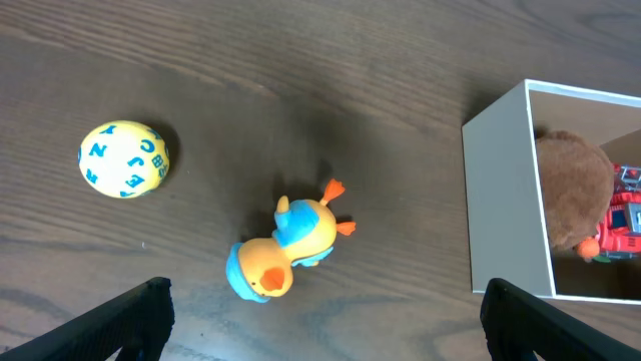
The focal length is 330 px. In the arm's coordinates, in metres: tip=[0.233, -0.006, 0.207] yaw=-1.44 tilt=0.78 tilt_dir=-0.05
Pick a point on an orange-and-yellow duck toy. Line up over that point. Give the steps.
Orange-and-yellow duck toy: pixel (263, 259)
Where the gripper would land: (282, 287)
Gap right in the picture ≈ -0.016 m
Gap up in the picture ≈ 0.021 m
Picture right, in the arm's axes = (cos(yaw), sin(yaw)) = (cos(-1.44), sin(-1.44)) = (0.130, -0.991)
Picture up, in the arm's axes = (-sin(yaw), cos(yaw)) = (0.991, 0.130)
Move = gap right × picture right + gap up × picture up = -0.016 × (0.130, -0.991) + 0.021 × (0.991, 0.130) = (0.019, 0.019) m
Goal = tip + move = (0.233, -0.006) + (0.019, 0.019) = (0.252, 0.013) m
Distance to move = √(0.019² + 0.019²) = 0.027 m
Lined up already (within 0.02 m)? 0.027 ≥ 0.02, so no
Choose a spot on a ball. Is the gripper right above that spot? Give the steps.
Ball: pixel (123, 153)
Where the gripper would land: (282, 287)
Gap right in the picture ≈ -0.129 m
Gap up in the picture ≈ 0.097 m
Picture right, in the arm's axes = (cos(yaw), sin(yaw)) = (cos(-1.44), sin(-1.44)) = (0.130, -0.991)
Picture up, in the arm's axes = (-sin(yaw), cos(yaw)) = (0.991, 0.130)
Move = gap right × picture right + gap up × picture up = -0.129 × (0.130, -0.991) + 0.097 × (0.991, 0.130) = (0.079, 0.140) m
Goal = tip + move = (0.233, -0.006) + (0.079, 0.140) = (0.312, 0.134) m
Distance to move = √(0.079² + 0.140²) = 0.161 m
Lined up (within 0.02 m)? 0.161 ≥ 0.02, so no
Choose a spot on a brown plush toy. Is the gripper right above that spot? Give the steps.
Brown plush toy: pixel (575, 165)
Where the gripper would land: (282, 287)
Gap right in the picture ≈ 0.257 m
Gap up in the picture ≈ 0.108 m
Picture right, in the arm's axes = (cos(yaw), sin(yaw)) = (cos(-1.44), sin(-1.44)) = (0.130, -0.991)
Picture up, in the arm's axes = (-sin(yaw), cos(yaw)) = (0.991, 0.130)
Move = gap right × picture right + gap up × picture up = 0.257 × (0.130, -0.991) + 0.108 × (0.991, 0.130) = (0.140, -0.241) m
Goal = tip + move = (0.233, -0.006) + (0.140, -0.241) = (0.373, -0.247) m
Distance to move = √(0.140² + (-0.241)²) = 0.279 m
Lined up (within 0.02 m)? 0.279 ≥ 0.02, so no
